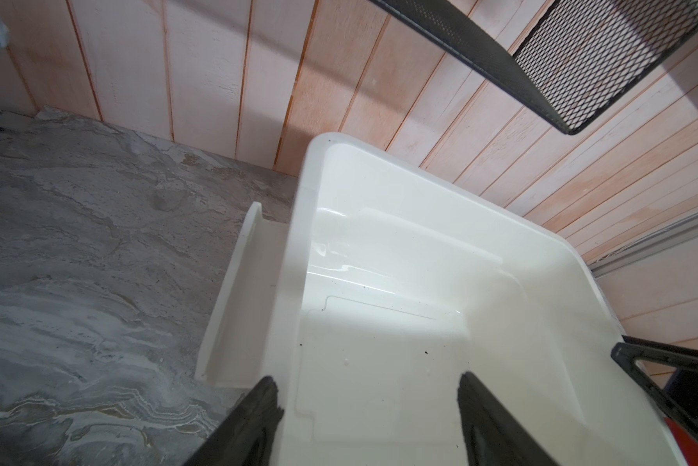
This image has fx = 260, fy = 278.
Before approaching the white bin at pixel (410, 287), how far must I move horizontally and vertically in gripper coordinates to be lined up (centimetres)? right 6.2 centimetres, down 12.8 centimetres
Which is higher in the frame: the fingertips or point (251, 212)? point (251, 212)
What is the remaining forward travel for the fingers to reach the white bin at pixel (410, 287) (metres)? approx. 0.230 metres
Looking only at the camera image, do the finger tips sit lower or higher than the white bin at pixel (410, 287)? lower
